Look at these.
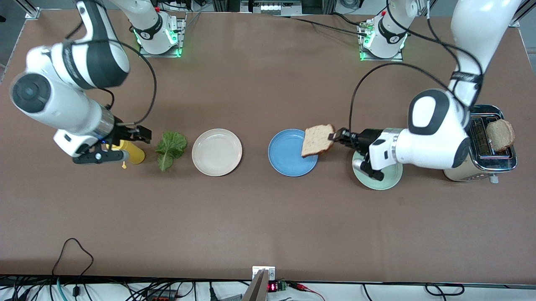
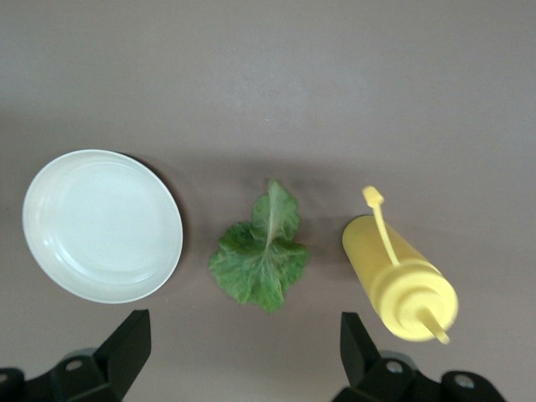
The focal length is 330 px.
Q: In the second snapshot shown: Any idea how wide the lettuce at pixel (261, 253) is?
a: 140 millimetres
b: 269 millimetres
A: a
